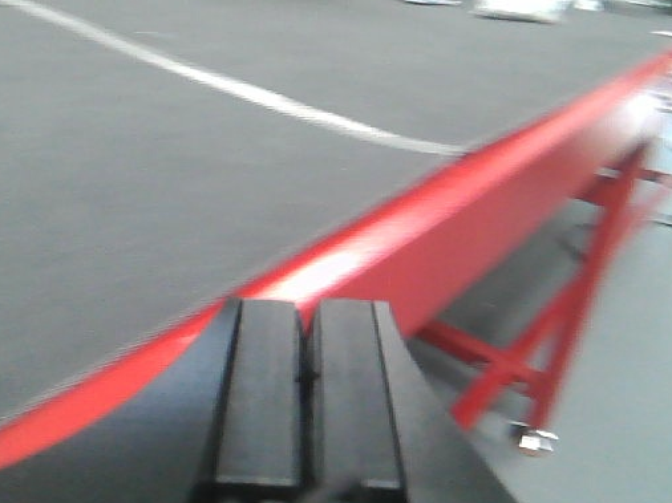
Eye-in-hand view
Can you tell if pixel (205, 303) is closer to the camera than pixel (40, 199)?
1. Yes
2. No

1

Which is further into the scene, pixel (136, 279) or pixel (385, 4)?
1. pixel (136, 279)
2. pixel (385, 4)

2

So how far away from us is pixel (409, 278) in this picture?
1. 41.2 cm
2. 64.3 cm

1

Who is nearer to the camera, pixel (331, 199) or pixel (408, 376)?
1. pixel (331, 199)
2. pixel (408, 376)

2

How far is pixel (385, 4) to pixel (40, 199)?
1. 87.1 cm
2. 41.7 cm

1

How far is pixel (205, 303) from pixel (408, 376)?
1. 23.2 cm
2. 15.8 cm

1

